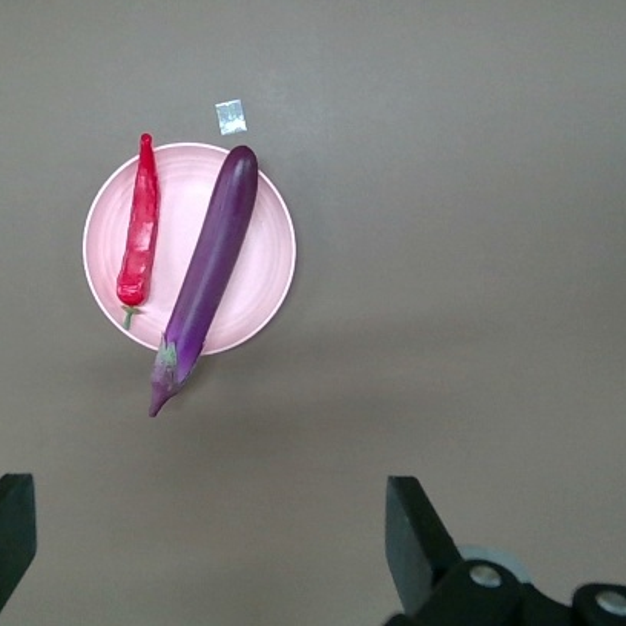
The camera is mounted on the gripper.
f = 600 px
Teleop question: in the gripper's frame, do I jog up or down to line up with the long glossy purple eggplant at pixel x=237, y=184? Up.
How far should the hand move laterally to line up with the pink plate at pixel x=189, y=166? Left: 4.7 centimetres.
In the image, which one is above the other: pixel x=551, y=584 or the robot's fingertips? The robot's fingertips.
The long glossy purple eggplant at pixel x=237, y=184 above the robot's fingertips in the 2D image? Yes.
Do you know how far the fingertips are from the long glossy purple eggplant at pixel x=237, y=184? 38.6 centimetres.
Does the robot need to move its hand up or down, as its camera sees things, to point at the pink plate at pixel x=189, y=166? Up.
